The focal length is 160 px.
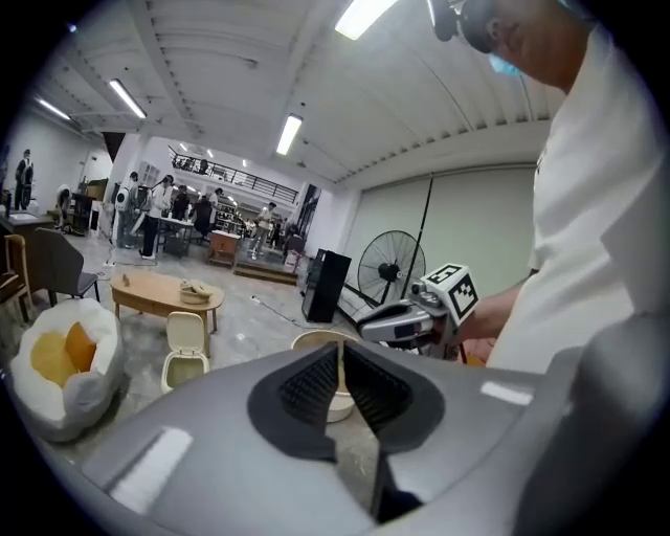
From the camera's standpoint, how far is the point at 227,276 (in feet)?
8.815

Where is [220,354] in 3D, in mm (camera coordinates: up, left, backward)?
(-754, 990, -1047)

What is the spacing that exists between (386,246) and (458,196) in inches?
49.18

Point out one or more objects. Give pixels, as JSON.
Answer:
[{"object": "bin", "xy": [185, 362]}]

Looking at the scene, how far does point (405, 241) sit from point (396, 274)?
1.128 feet

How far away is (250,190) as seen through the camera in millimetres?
4415

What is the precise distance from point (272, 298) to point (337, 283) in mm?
1179

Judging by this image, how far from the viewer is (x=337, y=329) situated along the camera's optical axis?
2.233 metres

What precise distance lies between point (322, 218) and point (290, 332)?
11.662ft

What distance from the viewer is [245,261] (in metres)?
3.342

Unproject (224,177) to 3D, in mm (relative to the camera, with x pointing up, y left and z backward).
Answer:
(2876, 3679, -4094)

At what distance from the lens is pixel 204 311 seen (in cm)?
90.1

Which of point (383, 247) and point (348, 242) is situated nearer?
point (383, 247)

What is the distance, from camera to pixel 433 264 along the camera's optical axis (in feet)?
5.875

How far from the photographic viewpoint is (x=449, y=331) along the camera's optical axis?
19.2 cm

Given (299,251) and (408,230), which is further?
(299,251)

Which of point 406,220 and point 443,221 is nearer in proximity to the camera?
point 443,221

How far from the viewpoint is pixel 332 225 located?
3.920 meters
